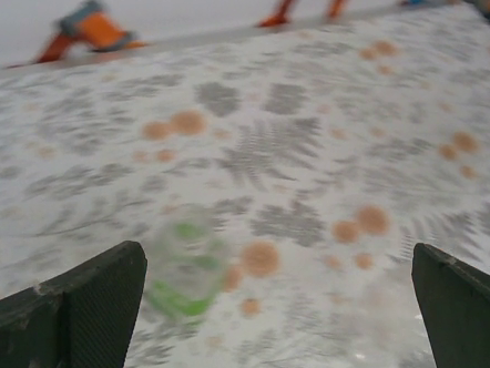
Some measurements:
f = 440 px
Question: How far the fingers are from the bottle seen at column 186, row 256? I need it in millimetres. Just the number.
Answer: 309

